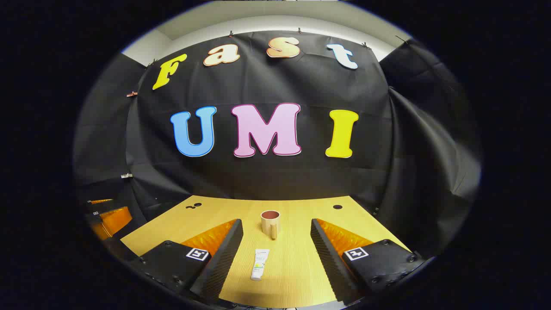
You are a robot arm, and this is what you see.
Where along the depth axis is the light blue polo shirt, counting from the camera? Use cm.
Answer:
I can't tell, because I don't see any light blue polo shirt.
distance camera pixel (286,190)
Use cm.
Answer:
approximately 78.5 centimetres
